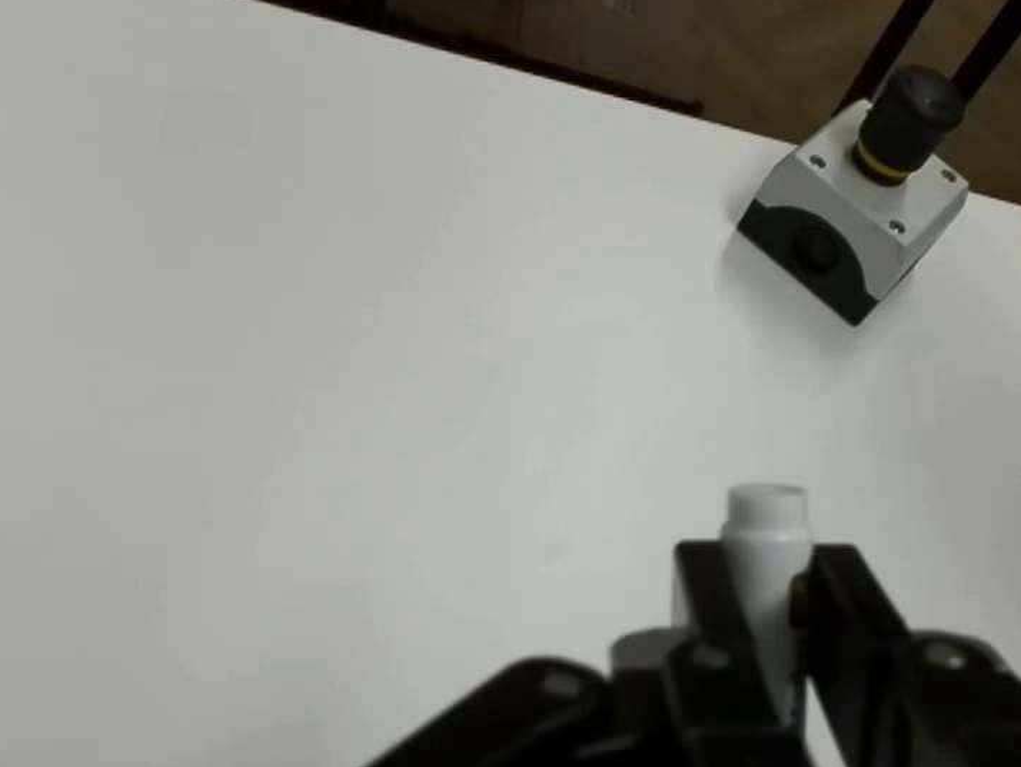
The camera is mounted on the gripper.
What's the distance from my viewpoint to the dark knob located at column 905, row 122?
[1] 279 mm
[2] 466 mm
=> [2] 466 mm
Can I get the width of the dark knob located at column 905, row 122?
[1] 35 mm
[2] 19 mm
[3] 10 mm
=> [1] 35 mm
